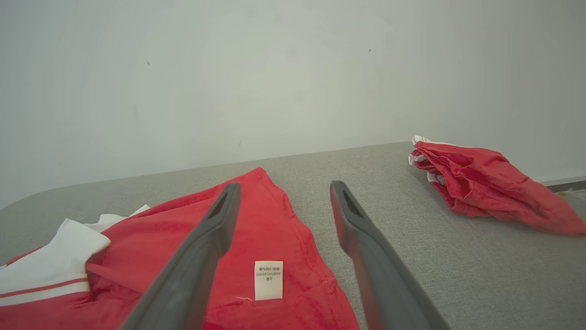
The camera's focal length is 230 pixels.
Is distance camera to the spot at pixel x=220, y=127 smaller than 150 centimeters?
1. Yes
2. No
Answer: 1.
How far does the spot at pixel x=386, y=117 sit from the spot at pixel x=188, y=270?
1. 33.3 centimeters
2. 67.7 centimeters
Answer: 2.
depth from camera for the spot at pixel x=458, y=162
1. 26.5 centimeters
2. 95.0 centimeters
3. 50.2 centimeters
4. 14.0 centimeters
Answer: 1.
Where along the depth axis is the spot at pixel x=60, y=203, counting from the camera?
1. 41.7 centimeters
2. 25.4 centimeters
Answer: 1.
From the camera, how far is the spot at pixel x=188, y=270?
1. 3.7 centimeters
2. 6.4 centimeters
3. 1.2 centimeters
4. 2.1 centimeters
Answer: 2.
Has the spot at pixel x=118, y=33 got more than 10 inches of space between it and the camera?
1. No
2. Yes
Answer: 2.
